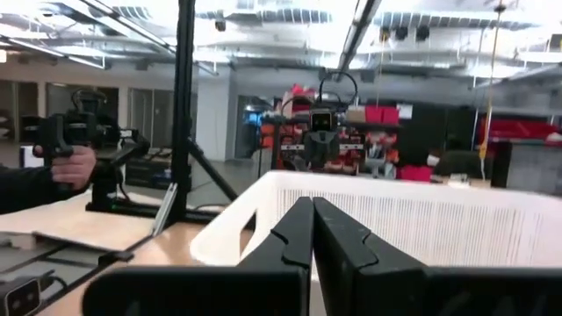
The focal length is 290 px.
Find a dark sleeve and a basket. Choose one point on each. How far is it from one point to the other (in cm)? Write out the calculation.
Dark sleeve: pixel (30, 191), depth: about 53.9 cm
Basket: pixel (457, 226), depth: about 37.2 cm
Gap across the image: about 71.4 cm
Depth gap = 53.9 - 37.2 = 16.7 cm
Total distance = sqrt(gap across the image^2 + depth gap^2) = sqrt(71.4^2 + 16.7^2) = 73.3 cm
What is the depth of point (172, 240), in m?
0.654
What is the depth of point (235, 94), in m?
4.859
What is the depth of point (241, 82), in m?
4.843
